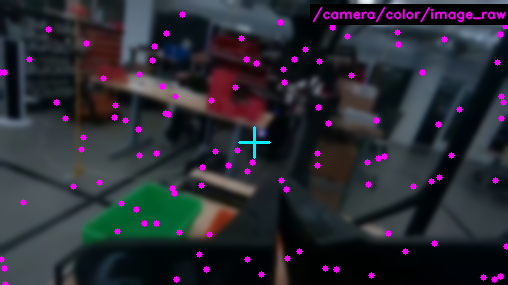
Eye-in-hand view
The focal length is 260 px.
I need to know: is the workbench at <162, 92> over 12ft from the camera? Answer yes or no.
no

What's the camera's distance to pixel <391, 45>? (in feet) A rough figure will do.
15ft

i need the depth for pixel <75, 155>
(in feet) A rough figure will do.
9ft

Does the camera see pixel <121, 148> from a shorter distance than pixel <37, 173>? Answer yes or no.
no

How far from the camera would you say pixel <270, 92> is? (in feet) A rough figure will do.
12ft

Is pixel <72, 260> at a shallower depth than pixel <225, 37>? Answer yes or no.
yes

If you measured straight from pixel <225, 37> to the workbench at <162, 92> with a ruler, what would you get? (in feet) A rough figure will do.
8ft

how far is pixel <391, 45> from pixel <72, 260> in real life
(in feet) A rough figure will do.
18ft

